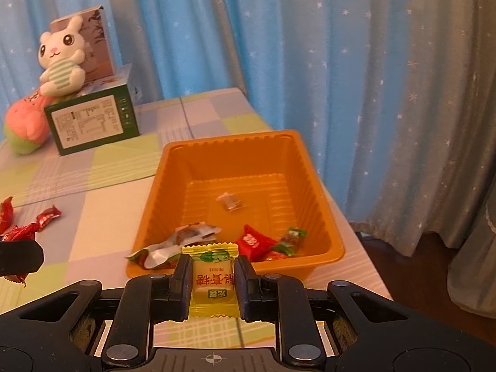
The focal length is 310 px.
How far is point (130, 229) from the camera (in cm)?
44.7
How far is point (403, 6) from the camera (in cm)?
69.2
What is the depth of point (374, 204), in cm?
118.7
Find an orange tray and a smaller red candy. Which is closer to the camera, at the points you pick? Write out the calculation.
Orange tray: pixel (268, 169), depth ≈ 50.1 cm
Smaller red candy: pixel (254, 244), depth ≈ 35.3 cm
Comparison: 35.3 < 50.1
Answer: smaller red candy
